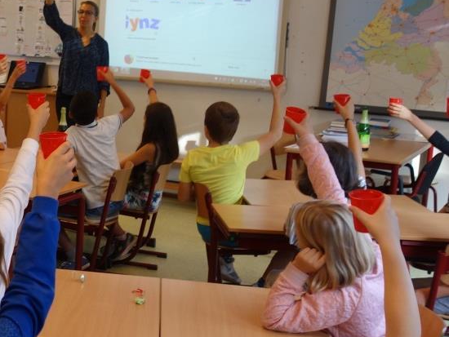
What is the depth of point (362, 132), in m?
5.17
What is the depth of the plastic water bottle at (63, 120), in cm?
484.4
